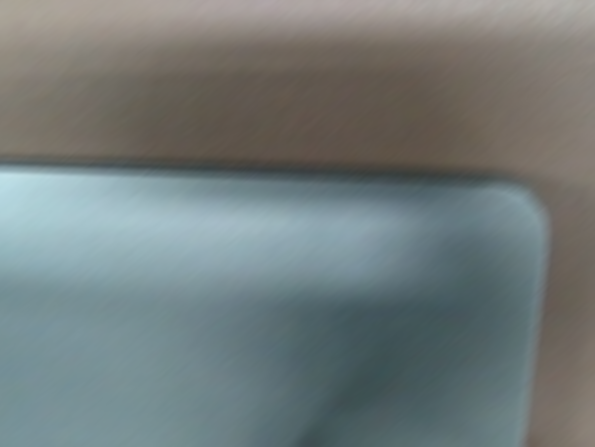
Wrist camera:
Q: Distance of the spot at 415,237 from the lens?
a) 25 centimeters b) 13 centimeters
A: b) 13 centimeters
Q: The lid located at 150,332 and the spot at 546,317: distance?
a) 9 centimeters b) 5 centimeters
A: a) 9 centimeters
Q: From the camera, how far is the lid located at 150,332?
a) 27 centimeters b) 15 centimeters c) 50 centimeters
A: b) 15 centimeters
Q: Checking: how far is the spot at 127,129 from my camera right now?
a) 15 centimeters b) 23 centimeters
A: a) 15 centimeters
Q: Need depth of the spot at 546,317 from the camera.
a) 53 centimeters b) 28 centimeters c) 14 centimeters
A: c) 14 centimeters
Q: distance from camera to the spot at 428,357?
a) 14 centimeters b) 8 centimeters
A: a) 14 centimeters
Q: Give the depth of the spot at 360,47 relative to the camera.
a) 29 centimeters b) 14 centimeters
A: b) 14 centimeters
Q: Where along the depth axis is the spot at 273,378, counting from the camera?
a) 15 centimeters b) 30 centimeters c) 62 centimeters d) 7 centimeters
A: a) 15 centimeters
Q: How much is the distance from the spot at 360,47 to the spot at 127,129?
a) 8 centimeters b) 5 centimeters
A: b) 5 centimeters
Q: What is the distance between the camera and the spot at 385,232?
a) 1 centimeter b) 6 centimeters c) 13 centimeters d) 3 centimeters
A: c) 13 centimeters
